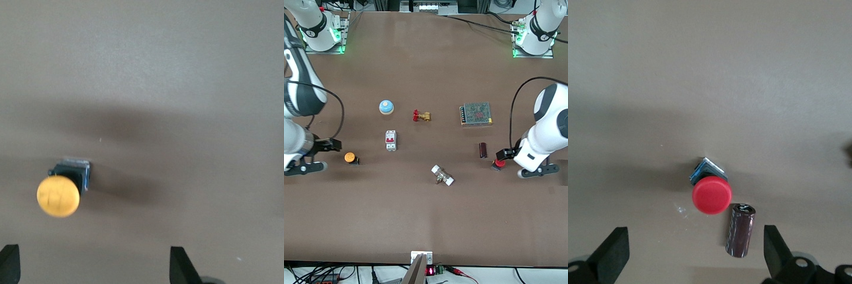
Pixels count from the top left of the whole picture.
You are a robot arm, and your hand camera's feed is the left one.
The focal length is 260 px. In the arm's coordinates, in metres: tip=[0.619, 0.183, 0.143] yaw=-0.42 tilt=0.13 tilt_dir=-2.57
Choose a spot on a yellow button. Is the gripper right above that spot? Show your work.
Yellow button: at (58, 195)
Where the gripper would land: (112, 182)
Gap right in the picture ≈ -0.043 m
Gap up in the picture ≈ 0.013 m (as if seen from straight overhead; perspective puts the point's pixel below the landing spot)
Picture right, in the arm's axes = (cos(yaw), sin(yaw)) = (cos(-0.42), sin(-0.42)) = (0.913, -0.408)
Picture up, in the arm's axes = (-sin(yaw), cos(yaw)) = (0.408, 0.913)
Move = gap right · picture right + gap up · picture up = -0.043 · (0.913, -0.408) + 0.013 · (0.408, 0.913) = (-0.034, 0.029) m
Goal = tip + move = (0.619, 0.183) + (-0.034, 0.029) = (0.585, 0.212) m
Length of the move = √((-0.034)² + 0.029²) = 0.045 m
Lined up (within 0.02 m)? 0.045 ≥ 0.02, so no
